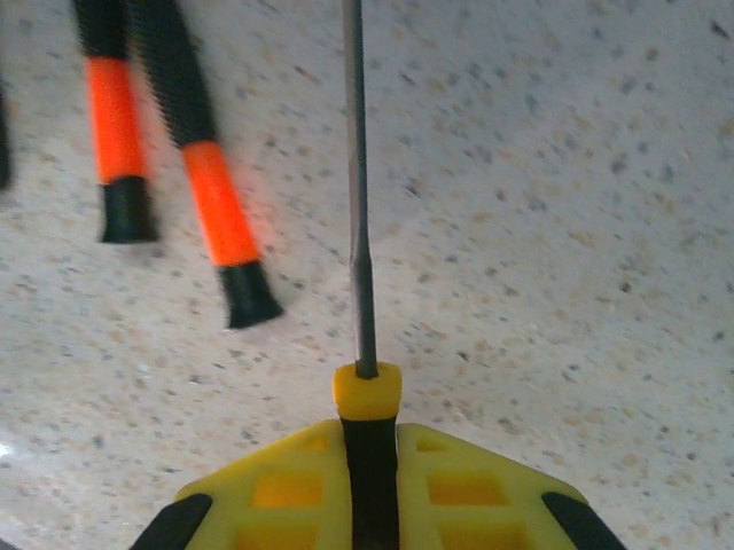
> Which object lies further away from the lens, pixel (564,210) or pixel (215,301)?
pixel (215,301)
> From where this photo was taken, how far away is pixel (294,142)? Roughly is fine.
approx. 0.12m
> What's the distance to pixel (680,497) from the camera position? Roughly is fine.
approx. 0.11m
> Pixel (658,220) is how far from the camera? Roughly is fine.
approx. 0.10m
